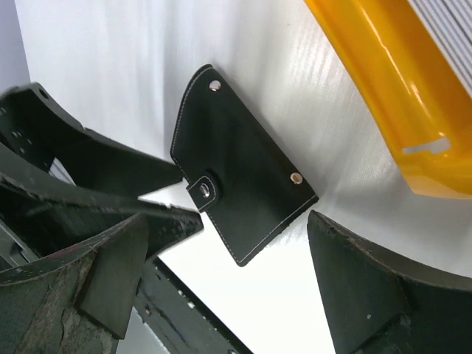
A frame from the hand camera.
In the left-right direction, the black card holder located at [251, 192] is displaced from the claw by 1.3 centimetres right.
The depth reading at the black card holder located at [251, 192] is 16.8 centimetres.
